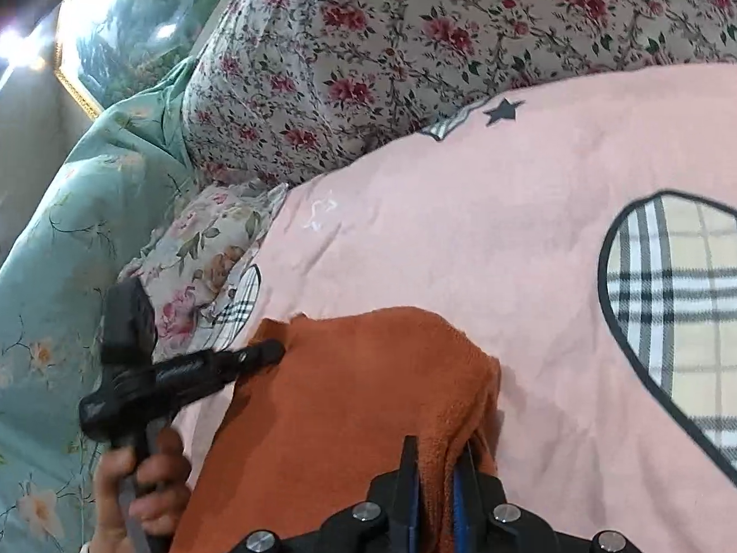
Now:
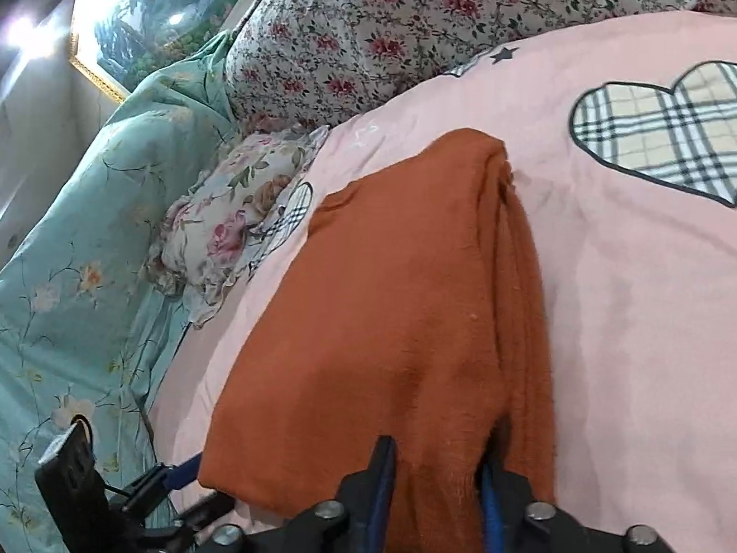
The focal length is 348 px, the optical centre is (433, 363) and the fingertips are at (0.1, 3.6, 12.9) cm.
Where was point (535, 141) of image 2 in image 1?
[546, 302]
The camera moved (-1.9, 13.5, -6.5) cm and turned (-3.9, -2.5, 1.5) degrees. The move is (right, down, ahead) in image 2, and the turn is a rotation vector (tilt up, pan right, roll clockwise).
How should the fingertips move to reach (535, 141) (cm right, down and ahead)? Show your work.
In image 1: (546, 302)
Lens distortion: too large to triangulate
Estimated depth ≈ 23.0 cm
Right of the camera ≈ 8.2 cm
Down from the camera ≈ -17.9 cm
Offset = (right, down, depth) - fingertips = (8.2, -17.9, 23.0) - (0.1, 3.6, 12.9) = (8.1, -21.5, 10.1) cm
If I closed now, would that point be between the fingertips? no
